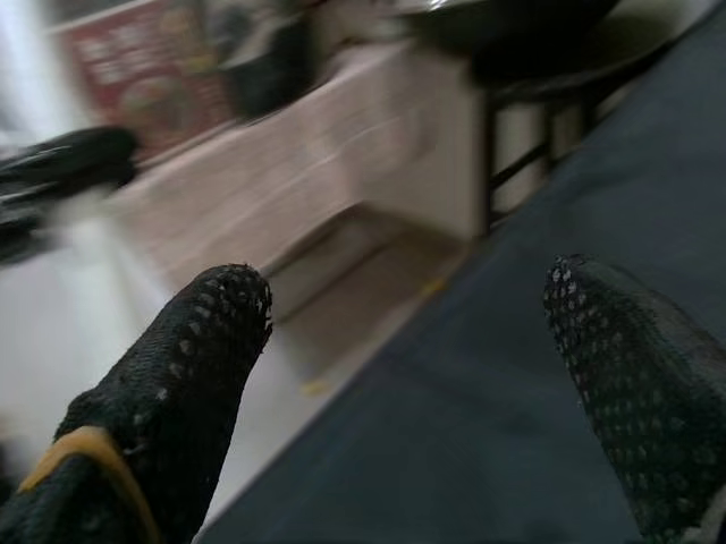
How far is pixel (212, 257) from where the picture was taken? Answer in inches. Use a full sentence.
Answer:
Pixel (212, 257) sits 27.8 inches from the camera.
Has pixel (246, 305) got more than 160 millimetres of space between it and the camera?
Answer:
No
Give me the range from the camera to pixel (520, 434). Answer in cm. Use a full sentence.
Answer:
In this image, the depth of pixel (520, 434) is roughly 17.6 centimetres.
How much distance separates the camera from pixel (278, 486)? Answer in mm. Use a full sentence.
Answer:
Measured from the camera, pixel (278, 486) is 188 millimetres away.
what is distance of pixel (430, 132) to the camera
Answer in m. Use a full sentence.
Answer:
Relative to the camera, pixel (430, 132) sits at a depth of 0.895 metres.
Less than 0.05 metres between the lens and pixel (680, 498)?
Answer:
No
